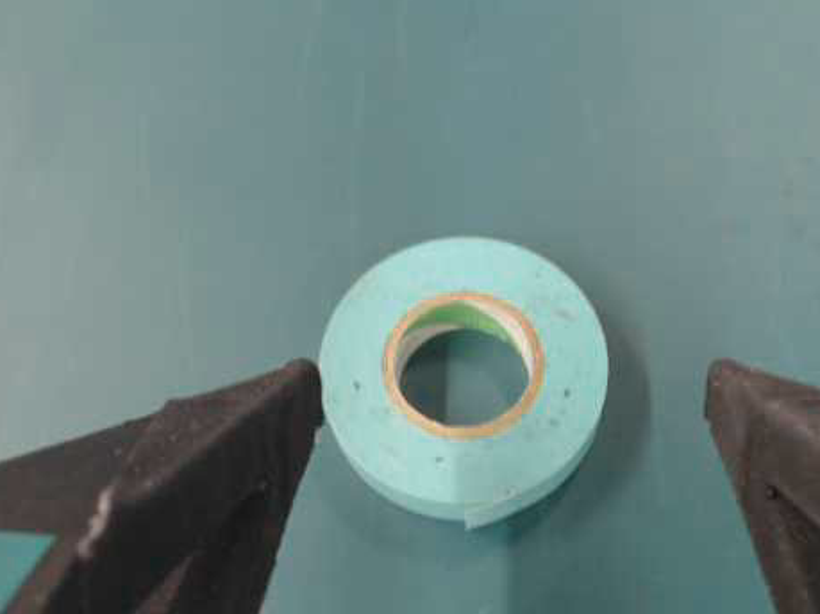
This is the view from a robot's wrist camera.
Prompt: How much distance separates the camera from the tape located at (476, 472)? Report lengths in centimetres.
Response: Maybe 20.5 centimetres.

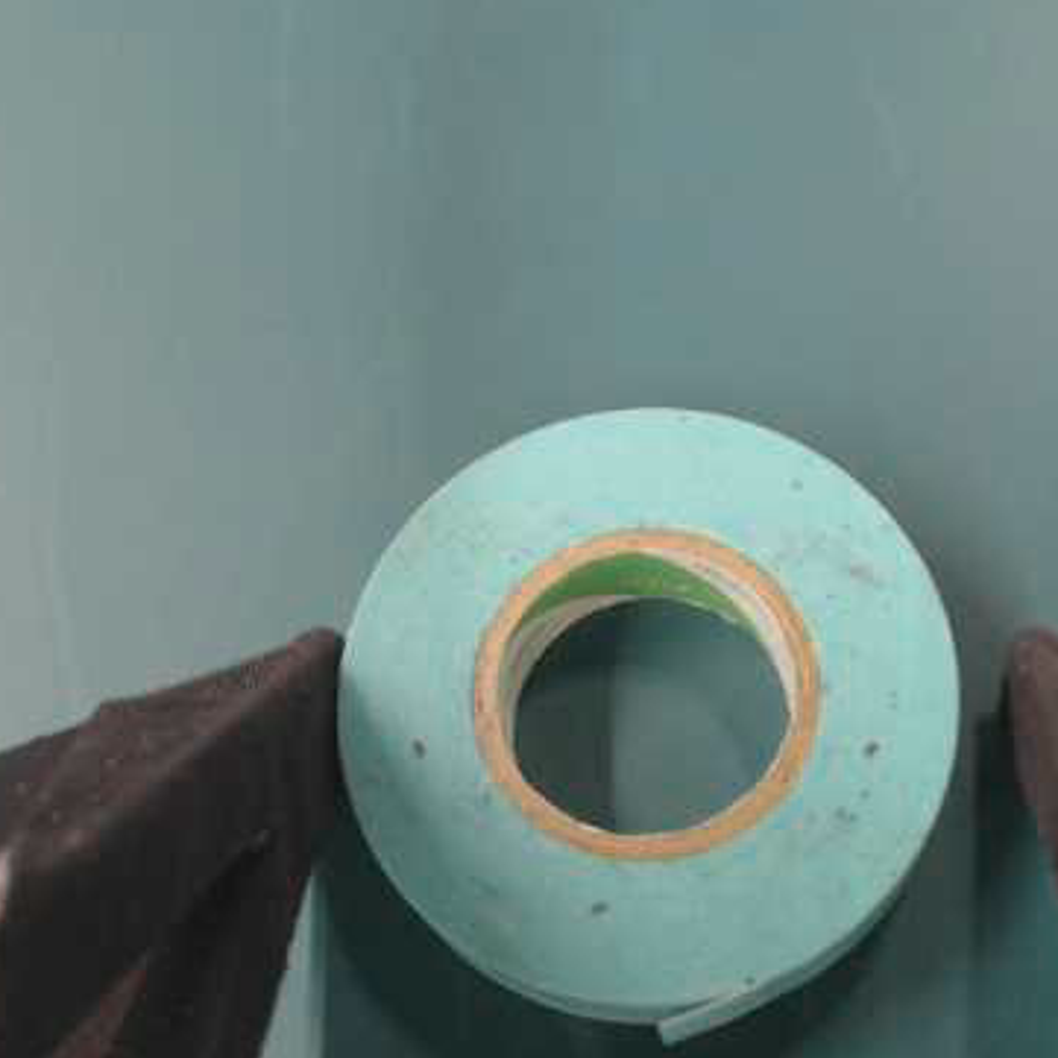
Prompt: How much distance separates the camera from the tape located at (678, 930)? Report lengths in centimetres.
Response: Maybe 15.6 centimetres.

